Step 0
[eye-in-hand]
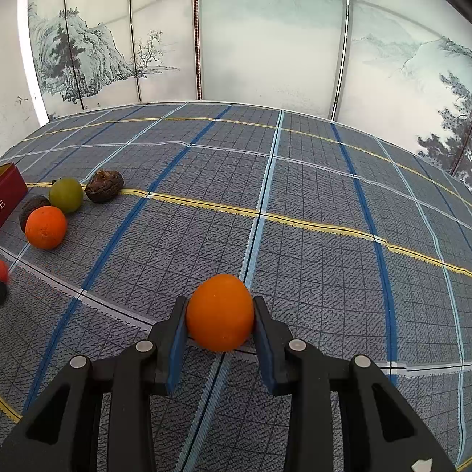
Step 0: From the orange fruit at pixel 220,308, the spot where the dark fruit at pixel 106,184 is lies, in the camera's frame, 0.105 m left, 0.085 m up and 0.085 m forward.
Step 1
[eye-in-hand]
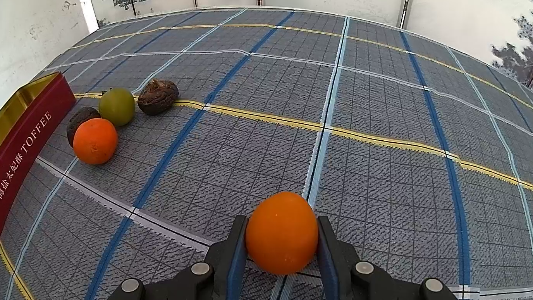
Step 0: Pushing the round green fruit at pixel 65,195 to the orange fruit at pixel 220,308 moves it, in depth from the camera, closer
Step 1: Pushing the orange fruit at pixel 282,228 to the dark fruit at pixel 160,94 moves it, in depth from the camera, farther
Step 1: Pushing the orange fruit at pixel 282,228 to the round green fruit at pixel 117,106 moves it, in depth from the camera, farther
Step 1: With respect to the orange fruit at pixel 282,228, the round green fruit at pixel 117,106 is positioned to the left in the frame.
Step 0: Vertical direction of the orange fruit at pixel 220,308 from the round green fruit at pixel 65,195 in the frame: down
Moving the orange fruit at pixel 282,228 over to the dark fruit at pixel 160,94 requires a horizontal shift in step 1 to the left.
